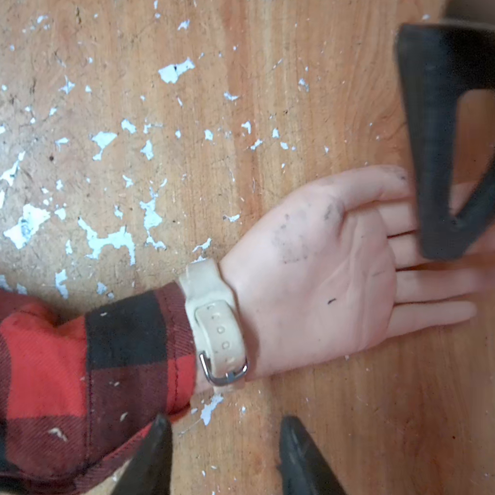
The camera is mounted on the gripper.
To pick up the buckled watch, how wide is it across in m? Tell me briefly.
Best guess: 0.020 m.
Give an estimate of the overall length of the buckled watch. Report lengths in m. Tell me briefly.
Around 0.053 m, longest side.
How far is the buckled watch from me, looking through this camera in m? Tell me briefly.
0.138 m or so.
